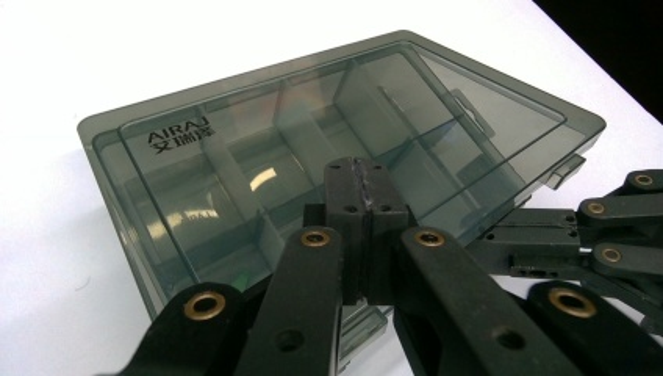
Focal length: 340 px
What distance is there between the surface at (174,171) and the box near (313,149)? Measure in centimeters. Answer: 7.8 centimeters
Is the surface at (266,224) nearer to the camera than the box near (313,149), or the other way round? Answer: the surface at (266,224)
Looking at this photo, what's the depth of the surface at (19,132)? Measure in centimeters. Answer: 17.6 centimeters
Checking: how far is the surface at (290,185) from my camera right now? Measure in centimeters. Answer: 20.4 centimeters
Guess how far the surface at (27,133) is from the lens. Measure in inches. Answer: 7.0 inches
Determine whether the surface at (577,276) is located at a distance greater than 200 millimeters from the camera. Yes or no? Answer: no
